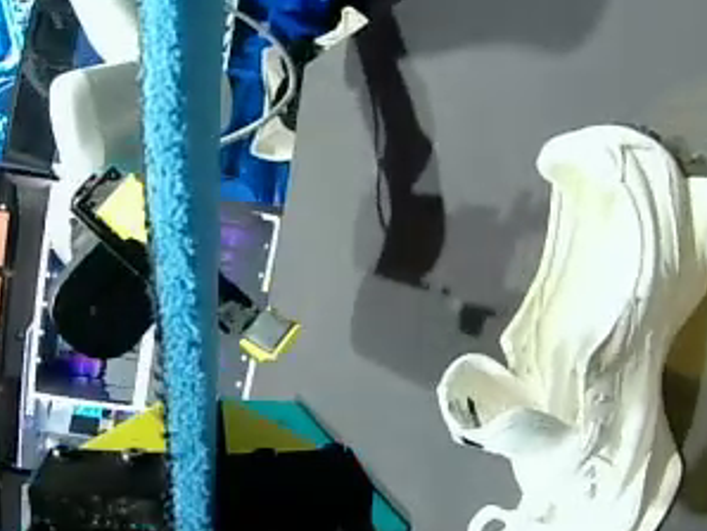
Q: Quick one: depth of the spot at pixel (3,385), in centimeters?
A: approximately 547.5 cm
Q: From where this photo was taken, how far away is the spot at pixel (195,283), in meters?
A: approximately 0.059 m
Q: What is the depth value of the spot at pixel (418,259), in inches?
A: approximately 22.1 in
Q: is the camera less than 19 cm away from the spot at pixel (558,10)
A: nope
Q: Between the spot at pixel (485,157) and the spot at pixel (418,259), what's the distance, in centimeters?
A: approximately 14.3 cm
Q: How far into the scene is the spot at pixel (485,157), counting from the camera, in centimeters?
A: approximately 47.1 cm
